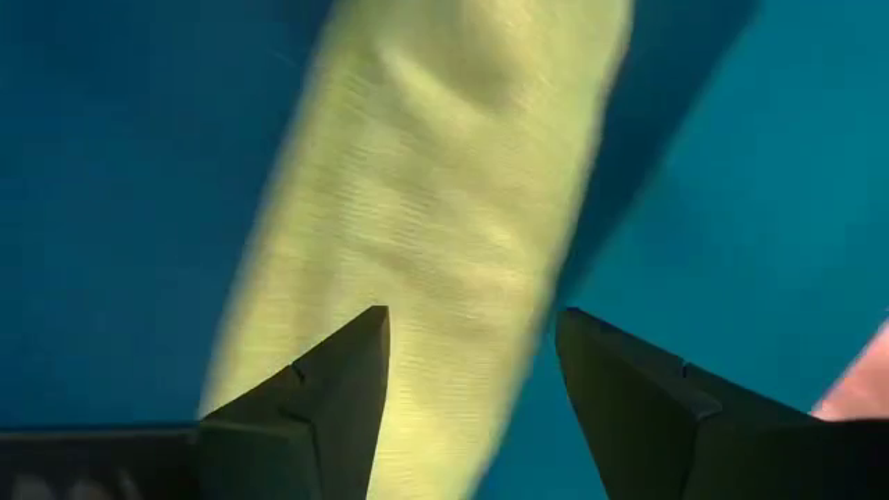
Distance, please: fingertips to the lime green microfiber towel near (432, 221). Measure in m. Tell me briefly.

The separation between the fingertips and the lime green microfiber towel near (432, 221) measures 0.035 meters.

